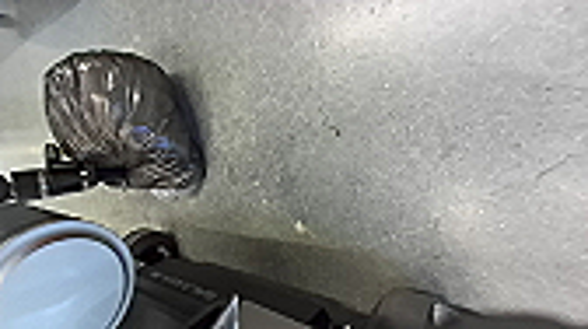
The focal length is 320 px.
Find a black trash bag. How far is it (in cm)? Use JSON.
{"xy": [120, 124], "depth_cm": 55.2}
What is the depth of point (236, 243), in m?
0.622
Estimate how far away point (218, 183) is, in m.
0.624
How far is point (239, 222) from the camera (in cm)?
60.7
